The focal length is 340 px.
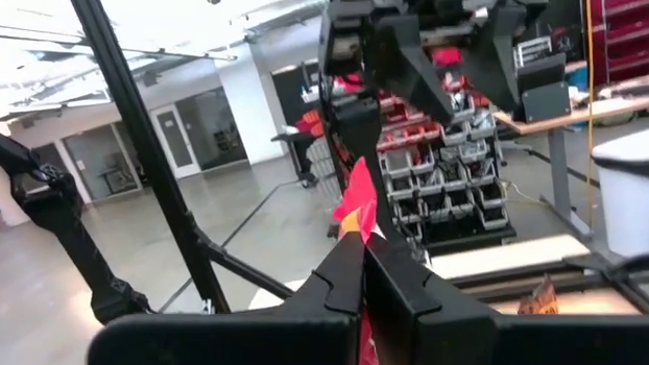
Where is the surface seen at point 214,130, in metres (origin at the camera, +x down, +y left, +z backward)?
(-0.843, 1.796, -5.522)

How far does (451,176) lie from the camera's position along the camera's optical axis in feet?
7.108

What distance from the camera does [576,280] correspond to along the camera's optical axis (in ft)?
1.881

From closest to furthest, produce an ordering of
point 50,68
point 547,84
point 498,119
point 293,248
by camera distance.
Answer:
point 547,84 < point 498,119 < point 293,248 < point 50,68

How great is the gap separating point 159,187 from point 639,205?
2.162 m

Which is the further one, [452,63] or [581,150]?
[581,150]

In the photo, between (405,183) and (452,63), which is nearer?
(452,63)

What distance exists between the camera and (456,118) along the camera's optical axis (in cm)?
204.4

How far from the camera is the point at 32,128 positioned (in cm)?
486.6

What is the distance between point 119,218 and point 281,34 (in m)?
3.822

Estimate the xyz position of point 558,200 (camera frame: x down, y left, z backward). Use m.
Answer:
(0.127, -1.635, -2.316)

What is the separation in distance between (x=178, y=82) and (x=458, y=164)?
4.732m

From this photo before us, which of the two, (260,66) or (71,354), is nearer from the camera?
(71,354)

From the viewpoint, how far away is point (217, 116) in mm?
5478

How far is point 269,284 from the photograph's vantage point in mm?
659

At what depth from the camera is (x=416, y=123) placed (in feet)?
7.122

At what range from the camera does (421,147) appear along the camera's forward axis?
218.8 centimetres

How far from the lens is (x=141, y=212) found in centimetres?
519.0

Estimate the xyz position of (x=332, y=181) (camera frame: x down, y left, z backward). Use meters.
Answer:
(-0.004, -0.067, -2.846)

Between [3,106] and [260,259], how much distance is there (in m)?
4.352

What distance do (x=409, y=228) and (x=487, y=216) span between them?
511 millimetres

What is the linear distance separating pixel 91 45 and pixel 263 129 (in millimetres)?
5106

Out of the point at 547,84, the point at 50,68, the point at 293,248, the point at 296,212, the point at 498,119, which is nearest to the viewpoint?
the point at 547,84
